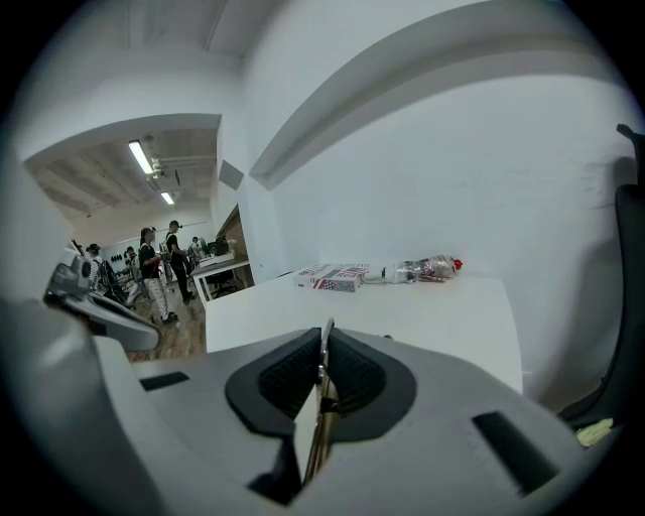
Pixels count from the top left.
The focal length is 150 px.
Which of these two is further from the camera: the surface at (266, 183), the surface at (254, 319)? the surface at (266, 183)
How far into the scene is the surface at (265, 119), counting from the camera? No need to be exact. ~69 cm
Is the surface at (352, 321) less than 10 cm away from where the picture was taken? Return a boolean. false
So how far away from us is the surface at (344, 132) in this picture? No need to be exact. ~54 cm
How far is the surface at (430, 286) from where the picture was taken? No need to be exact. ~36 cm
